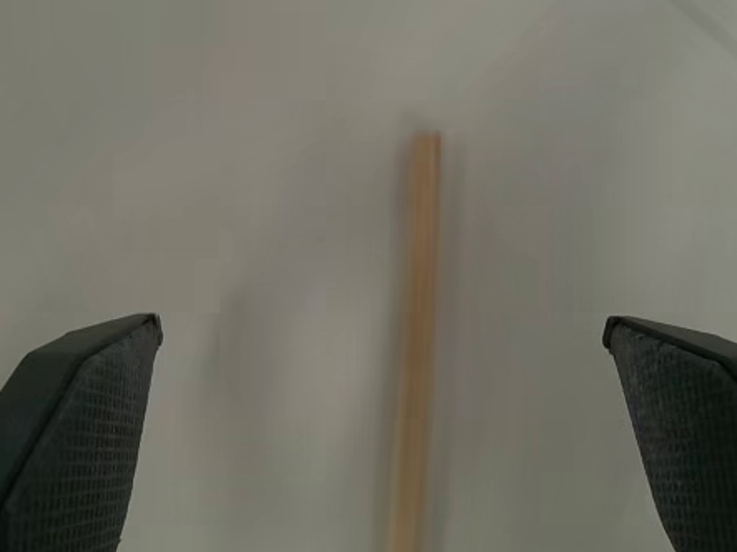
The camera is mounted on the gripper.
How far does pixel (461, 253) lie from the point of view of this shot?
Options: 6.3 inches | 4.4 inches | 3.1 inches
6.3 inches
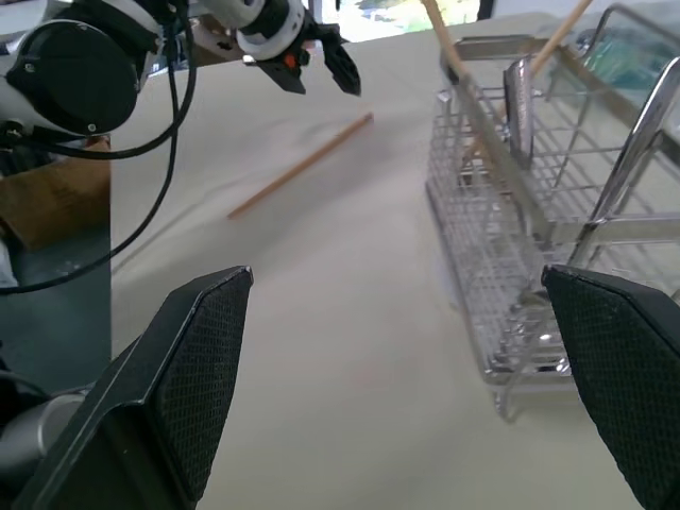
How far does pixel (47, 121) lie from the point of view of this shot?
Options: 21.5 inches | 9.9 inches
9.9 inches
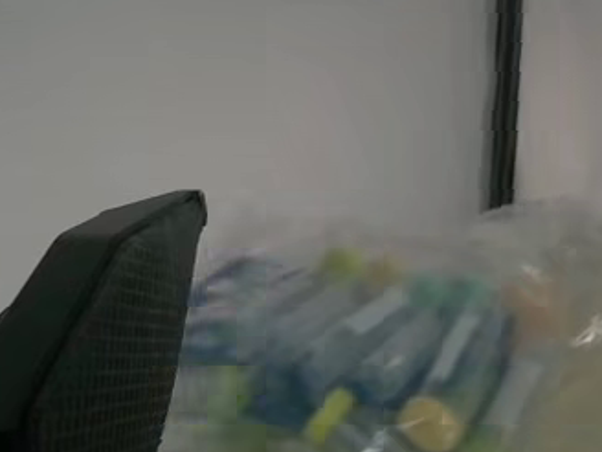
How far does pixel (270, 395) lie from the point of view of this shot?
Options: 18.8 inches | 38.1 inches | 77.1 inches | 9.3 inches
18.8 inches
